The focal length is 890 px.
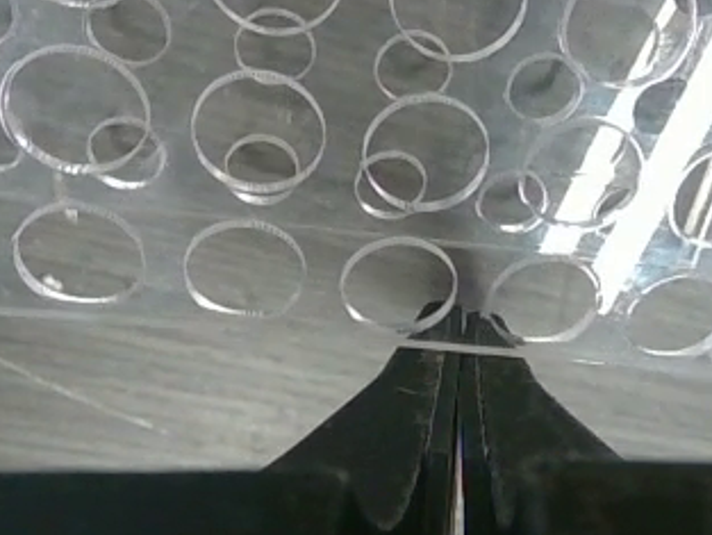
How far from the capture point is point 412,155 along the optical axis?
0.453 ft

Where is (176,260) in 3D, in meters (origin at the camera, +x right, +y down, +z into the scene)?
(-0.029, -0.001, 0.149)

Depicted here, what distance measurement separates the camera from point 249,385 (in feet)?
0.54

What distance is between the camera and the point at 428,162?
13.9 centimetres

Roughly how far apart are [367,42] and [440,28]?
0.01 meters

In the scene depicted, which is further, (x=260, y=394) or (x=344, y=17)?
(x=260, y=394)

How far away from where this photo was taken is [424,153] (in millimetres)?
138

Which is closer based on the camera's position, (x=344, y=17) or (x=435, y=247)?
(x=344, y=17)

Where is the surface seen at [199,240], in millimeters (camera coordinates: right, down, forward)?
(-25, -5, 146)

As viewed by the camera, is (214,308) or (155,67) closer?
(155,67)

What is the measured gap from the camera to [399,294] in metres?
0.15

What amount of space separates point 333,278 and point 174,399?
0.04 m

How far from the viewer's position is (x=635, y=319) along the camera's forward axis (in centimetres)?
15.7

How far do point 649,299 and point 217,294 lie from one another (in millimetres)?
75

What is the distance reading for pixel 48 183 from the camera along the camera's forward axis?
14.0 centimetres

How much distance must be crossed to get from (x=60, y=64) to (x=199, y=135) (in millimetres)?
21

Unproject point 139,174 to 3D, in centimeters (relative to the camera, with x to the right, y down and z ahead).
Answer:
(-3.2, -1.4, 13.9)

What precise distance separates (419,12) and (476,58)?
1.1 cm

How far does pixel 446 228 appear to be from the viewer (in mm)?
146

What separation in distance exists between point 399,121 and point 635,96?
37 millimetres

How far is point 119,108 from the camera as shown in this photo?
13.3 centimetres
